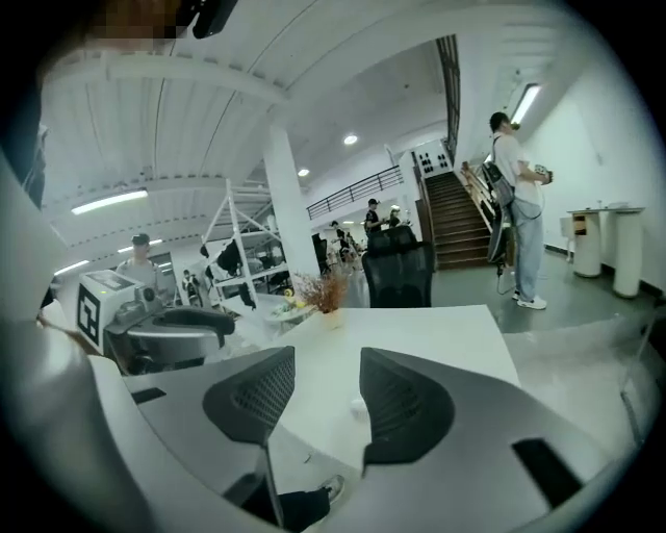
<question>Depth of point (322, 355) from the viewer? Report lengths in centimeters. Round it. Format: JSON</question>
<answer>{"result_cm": 41}</answer>
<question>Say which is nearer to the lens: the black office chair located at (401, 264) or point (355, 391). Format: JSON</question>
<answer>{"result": "point (355, 391)"}</answer>
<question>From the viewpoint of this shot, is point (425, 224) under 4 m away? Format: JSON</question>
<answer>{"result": true}</answer>
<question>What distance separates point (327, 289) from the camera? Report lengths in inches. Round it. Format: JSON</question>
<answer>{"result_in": 22}</answer>
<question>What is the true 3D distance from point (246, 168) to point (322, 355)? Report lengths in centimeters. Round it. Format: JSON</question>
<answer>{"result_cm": 276}</answer>
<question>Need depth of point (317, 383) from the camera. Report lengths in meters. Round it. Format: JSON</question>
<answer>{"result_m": 0.31}</answer>
